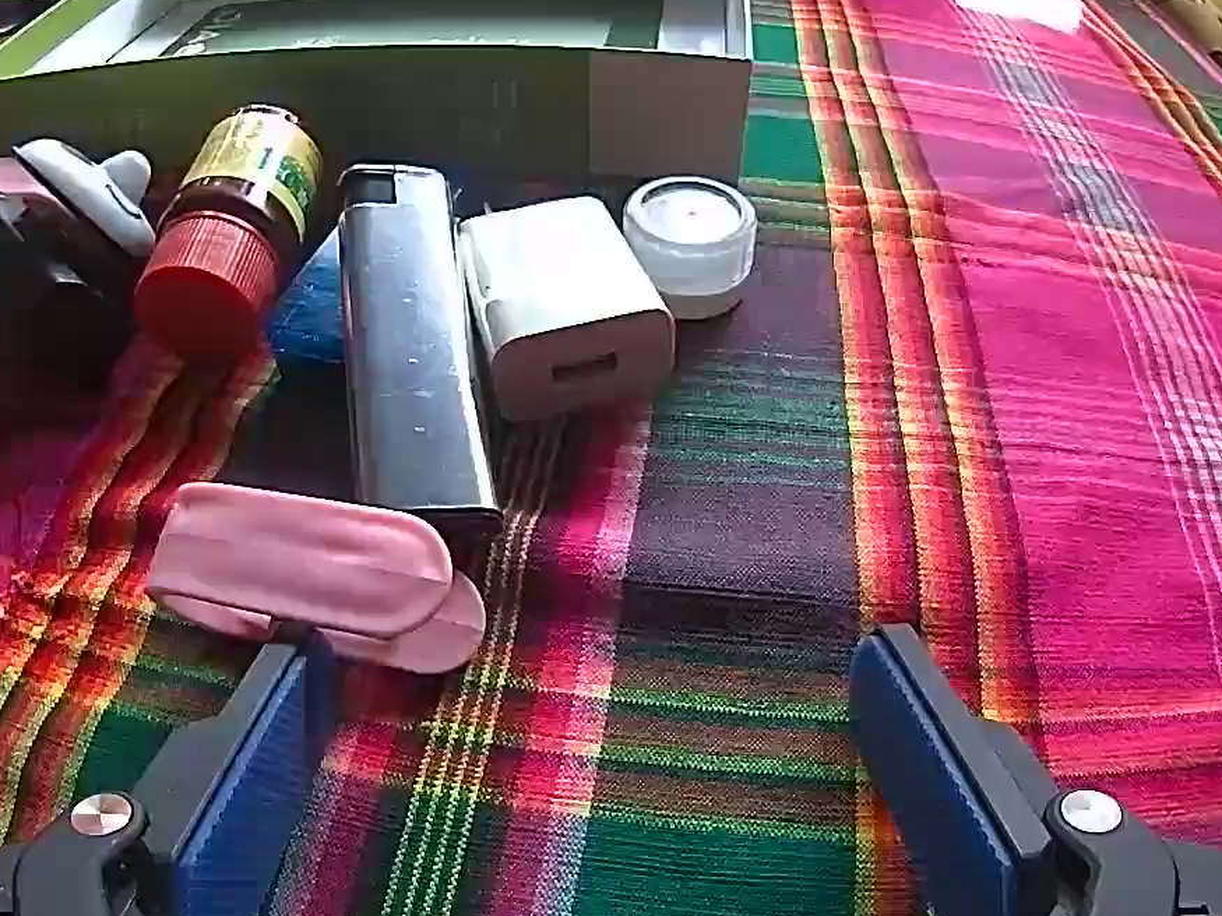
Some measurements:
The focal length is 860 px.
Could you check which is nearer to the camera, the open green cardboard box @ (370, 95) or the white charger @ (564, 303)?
white charger
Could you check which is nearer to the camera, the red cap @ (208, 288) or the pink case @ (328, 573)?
pink case
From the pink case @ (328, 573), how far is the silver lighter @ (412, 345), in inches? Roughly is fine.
2
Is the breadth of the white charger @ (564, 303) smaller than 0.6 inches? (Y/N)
N
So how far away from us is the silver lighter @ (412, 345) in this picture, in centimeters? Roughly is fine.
14
